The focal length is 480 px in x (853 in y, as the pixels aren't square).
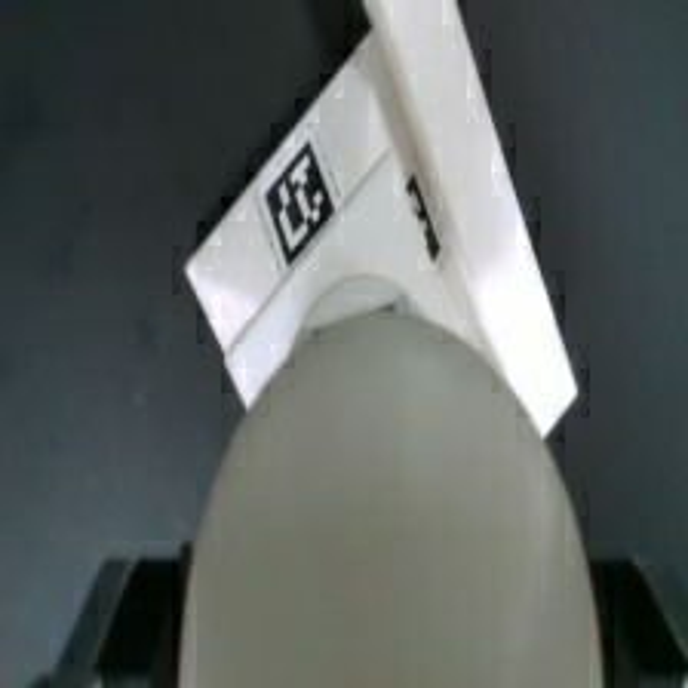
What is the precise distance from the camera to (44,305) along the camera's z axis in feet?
0.609

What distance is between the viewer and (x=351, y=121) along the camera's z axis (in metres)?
0.174

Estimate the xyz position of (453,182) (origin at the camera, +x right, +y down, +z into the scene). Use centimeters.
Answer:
(3.6, -3.0, 16.6)

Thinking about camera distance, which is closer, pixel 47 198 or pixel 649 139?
pixel 47 198

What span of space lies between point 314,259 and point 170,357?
9.0 cm

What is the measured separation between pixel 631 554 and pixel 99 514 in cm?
24.0

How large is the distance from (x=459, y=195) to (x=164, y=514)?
13.9 cm

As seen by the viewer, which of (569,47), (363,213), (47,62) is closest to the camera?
(363,213)

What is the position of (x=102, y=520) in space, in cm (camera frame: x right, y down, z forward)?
(-10.1, 4.2, 20.1)

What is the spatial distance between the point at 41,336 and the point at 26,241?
0.021 metres

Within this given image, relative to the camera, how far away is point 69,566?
0.664ft

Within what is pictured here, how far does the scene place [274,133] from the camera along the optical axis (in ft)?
0.610

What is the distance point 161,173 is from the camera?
0.184m

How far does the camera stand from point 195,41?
17.8 centimetres

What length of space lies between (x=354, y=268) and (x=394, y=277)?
1.1 cm

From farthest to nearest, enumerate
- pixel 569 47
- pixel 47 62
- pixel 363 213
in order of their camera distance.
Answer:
pixel 569 47 > pixel 47 62 > pixel 363 213

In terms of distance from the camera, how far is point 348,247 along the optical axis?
0.431 feet

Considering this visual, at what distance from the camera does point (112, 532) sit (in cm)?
20.2

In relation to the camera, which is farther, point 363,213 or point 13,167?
point 13,167

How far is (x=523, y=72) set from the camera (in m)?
0.194

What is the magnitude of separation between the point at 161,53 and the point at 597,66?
17.0cm

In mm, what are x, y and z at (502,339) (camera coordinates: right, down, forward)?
(57, 0, 179)
